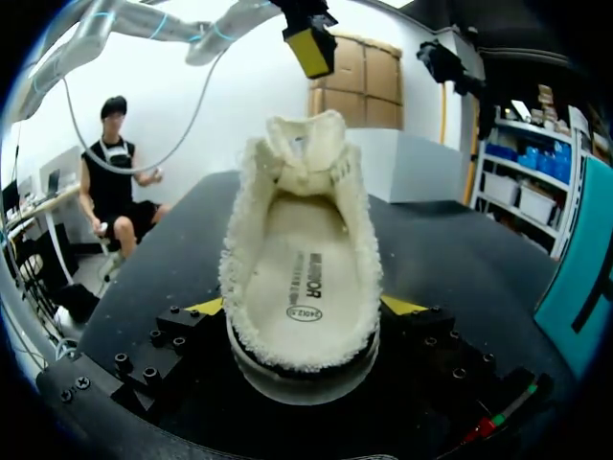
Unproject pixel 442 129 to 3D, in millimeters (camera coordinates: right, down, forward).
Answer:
(987, -707, 1114)

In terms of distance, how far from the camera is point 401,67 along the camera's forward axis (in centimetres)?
125.9

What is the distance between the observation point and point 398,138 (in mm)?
319

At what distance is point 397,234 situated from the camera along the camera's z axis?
243 mm

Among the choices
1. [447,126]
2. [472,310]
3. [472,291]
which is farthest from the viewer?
[447,126]

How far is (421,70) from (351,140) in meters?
1.976

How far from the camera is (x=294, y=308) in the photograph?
0.090 metres

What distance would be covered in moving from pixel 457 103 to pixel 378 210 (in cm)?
213.4

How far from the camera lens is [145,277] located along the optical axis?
134 mm

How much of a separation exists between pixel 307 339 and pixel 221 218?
9.12 inches

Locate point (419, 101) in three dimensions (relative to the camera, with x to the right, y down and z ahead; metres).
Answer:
(1.086, -1.225, 1.480)

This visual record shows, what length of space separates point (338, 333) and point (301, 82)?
1645mm

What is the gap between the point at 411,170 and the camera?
0.360 m

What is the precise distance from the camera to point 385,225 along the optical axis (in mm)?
268

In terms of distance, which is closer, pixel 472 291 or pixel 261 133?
pixel 472 291

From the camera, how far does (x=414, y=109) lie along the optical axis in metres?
1.503

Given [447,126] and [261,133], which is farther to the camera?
[447,126]
